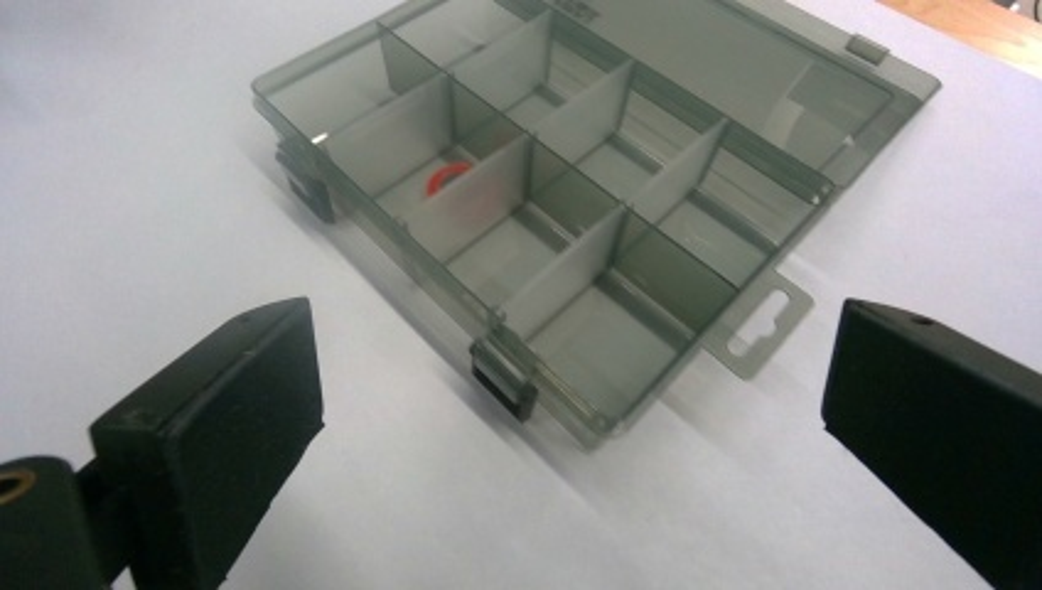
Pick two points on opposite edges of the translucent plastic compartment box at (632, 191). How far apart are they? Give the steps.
Real span ≈ 21.0 cm
Edge pixels: (358, 30), (803, 292)
Apparent span = sqrt((803 - 358)^2 + (292 - 30)^2) = 516 px
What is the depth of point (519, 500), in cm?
17.8
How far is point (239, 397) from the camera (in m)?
0.069
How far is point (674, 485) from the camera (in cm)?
18.2
